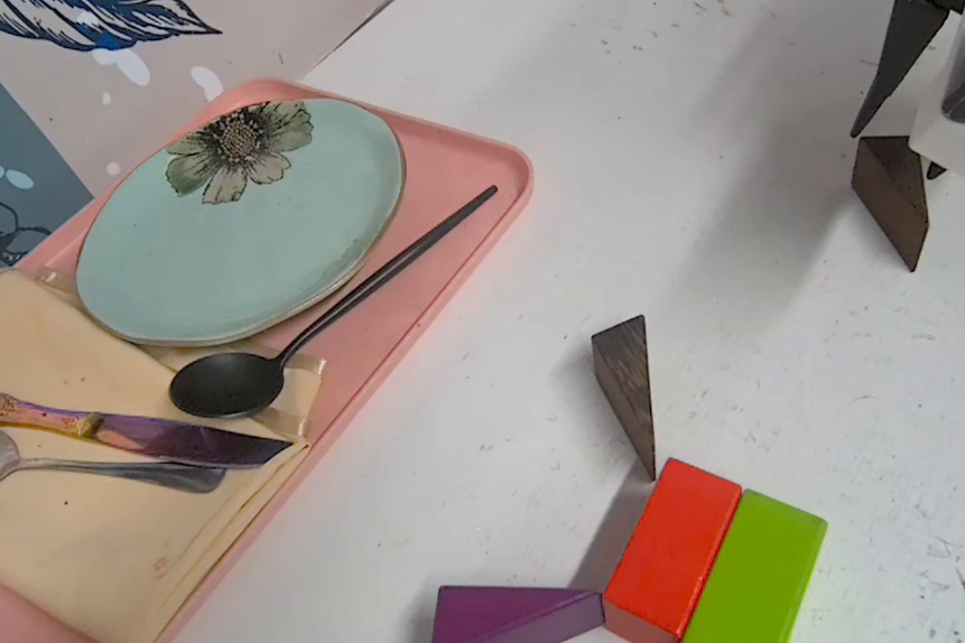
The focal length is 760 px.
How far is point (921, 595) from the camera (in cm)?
27.2
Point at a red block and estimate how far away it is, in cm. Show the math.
Pixel: (659, 579)
Edges: (628, 543), (707, 574)
Size in the image = sqrt((707 - 628)^2 + (574 - 543)^2) = 85 px
True size ≈ 2.8 cm
Depth = focal length * true size / size in the image = 760 * 2.8 / 85 = 25.0 cm
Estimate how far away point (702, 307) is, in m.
0.370
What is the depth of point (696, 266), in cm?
38.6
